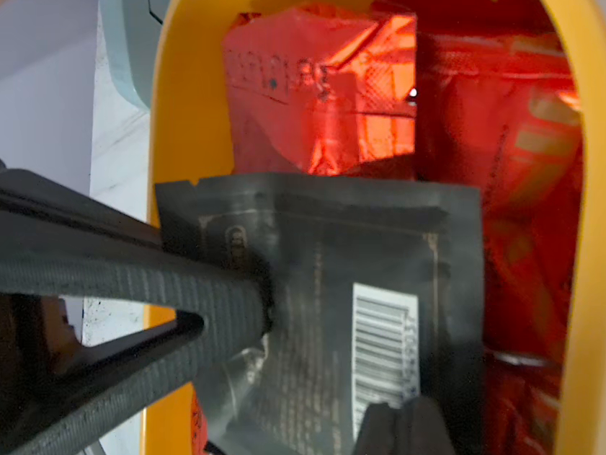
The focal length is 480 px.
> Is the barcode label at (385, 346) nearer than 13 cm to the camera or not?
Yes.
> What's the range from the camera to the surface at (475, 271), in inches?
3.4 in.
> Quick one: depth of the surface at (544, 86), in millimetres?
80 mm.
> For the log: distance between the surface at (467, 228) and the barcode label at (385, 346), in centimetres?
3.0 cm.
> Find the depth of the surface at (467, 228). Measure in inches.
3.3 in.
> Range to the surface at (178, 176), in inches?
7.6 in.
